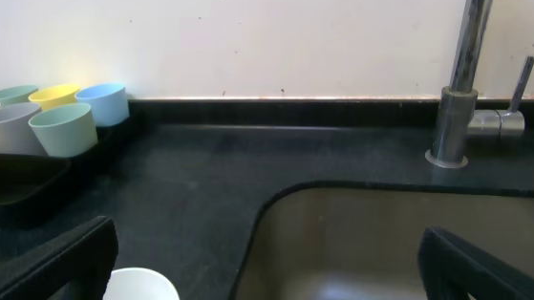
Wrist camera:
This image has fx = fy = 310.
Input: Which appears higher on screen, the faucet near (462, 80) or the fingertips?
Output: The faucet near (462, 80)
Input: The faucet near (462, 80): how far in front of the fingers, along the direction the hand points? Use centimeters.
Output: 26.6 cm
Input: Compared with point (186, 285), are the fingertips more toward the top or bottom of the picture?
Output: Top
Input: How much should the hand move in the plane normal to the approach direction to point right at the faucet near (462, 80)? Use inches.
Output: Right 8.3 in, down 1.7 in
